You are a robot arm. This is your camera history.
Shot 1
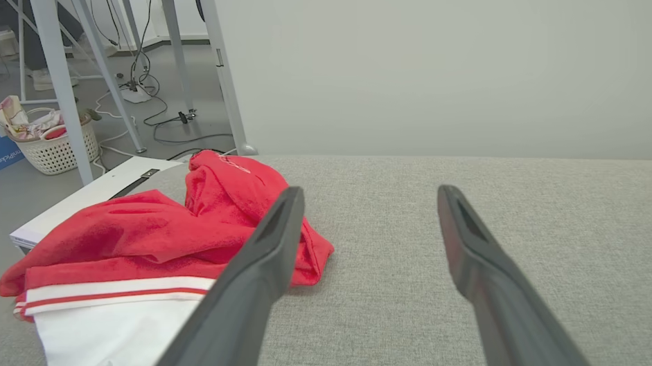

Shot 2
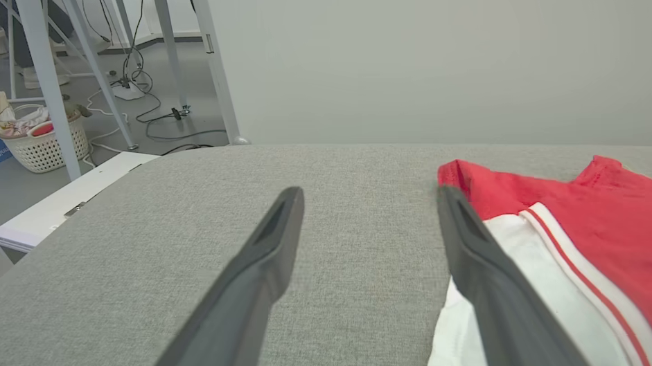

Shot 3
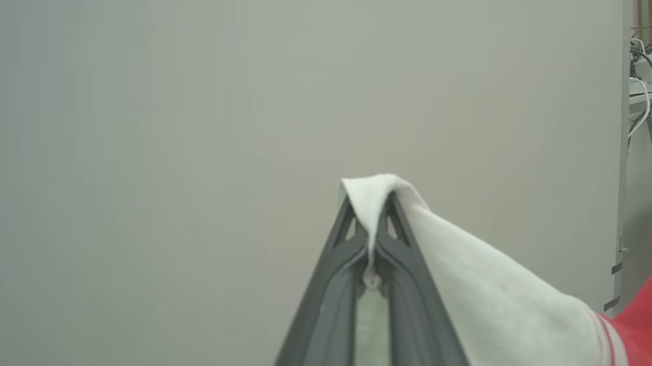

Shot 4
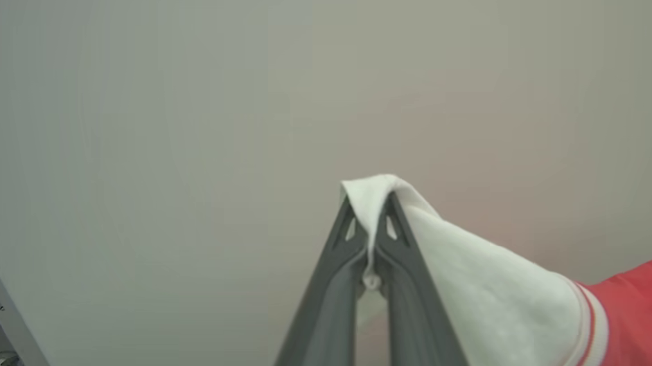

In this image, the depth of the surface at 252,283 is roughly 15.5 inches.
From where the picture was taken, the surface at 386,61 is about 12.1 inches away.
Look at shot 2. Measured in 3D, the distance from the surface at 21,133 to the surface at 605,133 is 64.8 inches.
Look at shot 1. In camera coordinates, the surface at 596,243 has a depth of 11.2 inches.
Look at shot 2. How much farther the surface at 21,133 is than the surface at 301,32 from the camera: 23.2 inches.
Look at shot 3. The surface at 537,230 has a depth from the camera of 23.2 inches.
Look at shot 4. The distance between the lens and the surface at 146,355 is 16.7 inches.
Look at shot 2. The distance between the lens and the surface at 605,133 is 22.2 inches.
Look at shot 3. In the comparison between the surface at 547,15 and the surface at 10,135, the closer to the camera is the surface at 10,135.
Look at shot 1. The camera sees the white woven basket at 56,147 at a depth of 47.0 inches.
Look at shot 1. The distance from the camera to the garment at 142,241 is 10.5 inches.
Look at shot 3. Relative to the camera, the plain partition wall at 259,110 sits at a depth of 16.7 inches.
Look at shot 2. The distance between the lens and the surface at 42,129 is 46.0 inches.
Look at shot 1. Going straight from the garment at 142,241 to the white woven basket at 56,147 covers 47.9 inches.
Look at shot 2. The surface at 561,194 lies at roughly 10.2 inches from the camera.
